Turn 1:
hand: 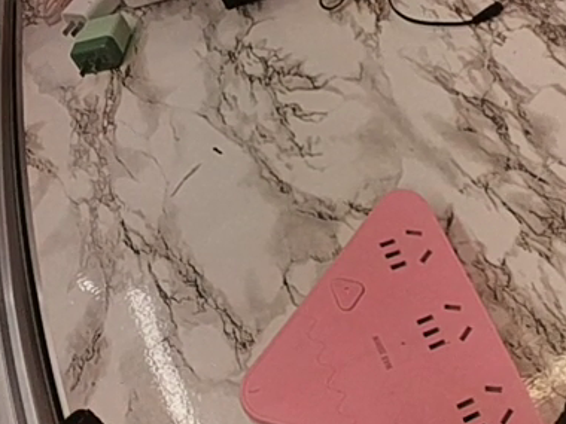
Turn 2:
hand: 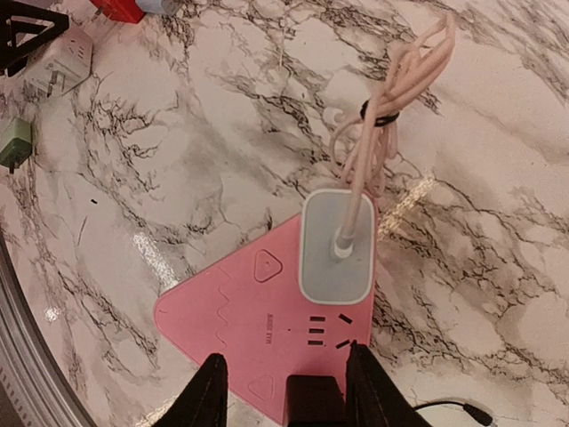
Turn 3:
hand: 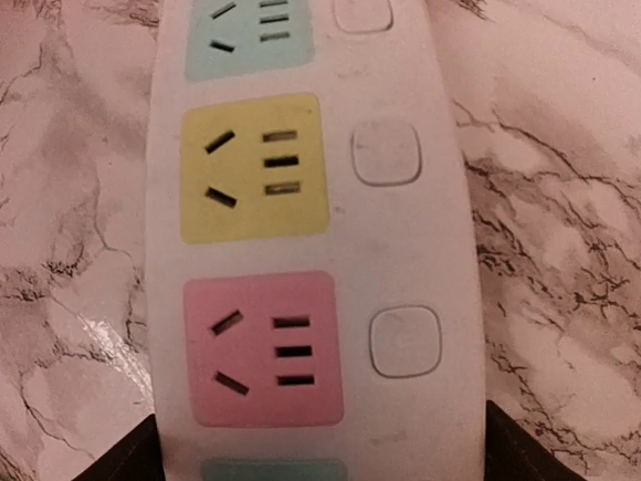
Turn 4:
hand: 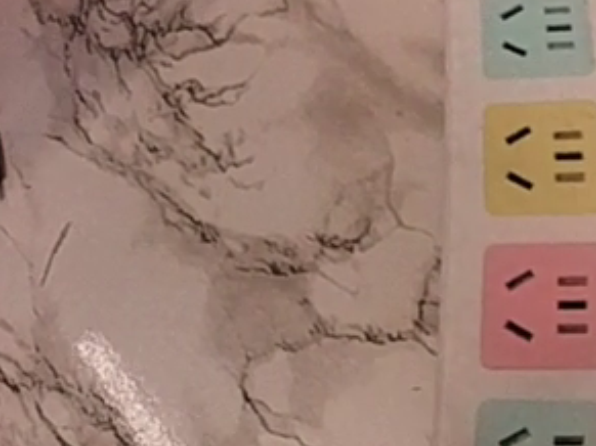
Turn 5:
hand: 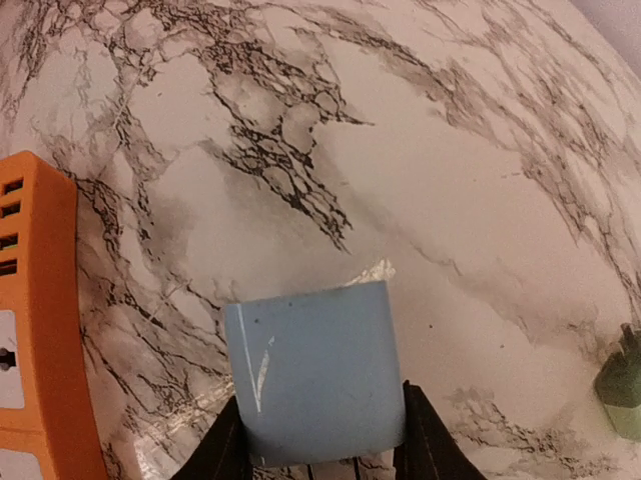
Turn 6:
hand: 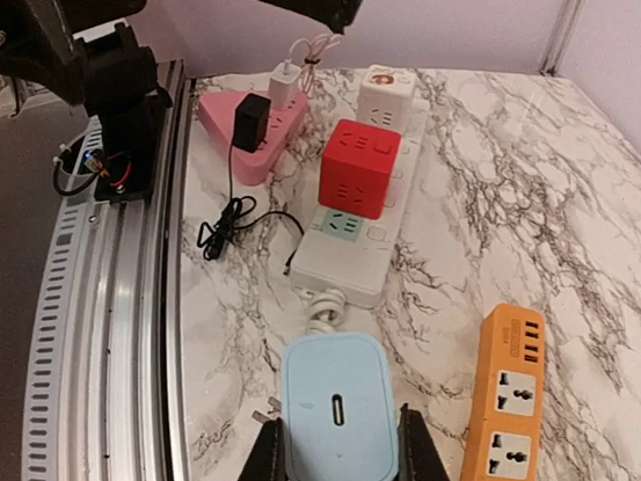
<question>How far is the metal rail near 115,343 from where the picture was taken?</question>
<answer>0.306 metres</answer>
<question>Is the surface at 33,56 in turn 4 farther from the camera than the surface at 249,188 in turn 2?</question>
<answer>yes</answer>
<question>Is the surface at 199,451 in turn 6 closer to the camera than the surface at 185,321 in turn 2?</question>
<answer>no</answer>
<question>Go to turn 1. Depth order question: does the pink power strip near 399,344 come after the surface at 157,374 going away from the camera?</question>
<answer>no</answer>
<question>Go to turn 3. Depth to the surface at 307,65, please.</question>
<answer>0.087 metres</answer>
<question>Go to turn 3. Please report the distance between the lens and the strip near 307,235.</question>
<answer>0.081 metres</answer>
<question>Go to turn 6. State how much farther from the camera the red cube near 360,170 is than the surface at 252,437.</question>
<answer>0.050 metres</answer>
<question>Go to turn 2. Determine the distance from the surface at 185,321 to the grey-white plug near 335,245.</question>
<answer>0.091 metres</answer>
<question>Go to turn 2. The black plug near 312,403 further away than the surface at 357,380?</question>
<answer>yes</answer>
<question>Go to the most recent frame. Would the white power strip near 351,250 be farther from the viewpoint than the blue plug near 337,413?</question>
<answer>yes</answer>
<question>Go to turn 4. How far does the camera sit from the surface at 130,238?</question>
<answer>0.262 metres</answer>
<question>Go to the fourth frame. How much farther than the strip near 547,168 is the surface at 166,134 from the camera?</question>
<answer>0.083 metres</answer>
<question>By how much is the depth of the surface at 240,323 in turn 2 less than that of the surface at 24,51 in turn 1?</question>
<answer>0.321 metres</answer>
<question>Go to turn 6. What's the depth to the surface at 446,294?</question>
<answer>0.352 metres</answer>
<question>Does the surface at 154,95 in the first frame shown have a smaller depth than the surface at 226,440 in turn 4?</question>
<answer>no</answer>
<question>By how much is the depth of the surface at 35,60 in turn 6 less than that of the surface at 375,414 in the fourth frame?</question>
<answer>0.121 metres</answer>
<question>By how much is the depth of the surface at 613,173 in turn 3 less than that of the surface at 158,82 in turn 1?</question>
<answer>0.277 metres</answer>
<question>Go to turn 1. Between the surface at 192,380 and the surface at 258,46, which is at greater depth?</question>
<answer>the surface at 258,46</answer>
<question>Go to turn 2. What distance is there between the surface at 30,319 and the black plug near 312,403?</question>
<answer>0.300 metres</answer>
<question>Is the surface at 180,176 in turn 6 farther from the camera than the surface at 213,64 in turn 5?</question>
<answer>yes</answer>
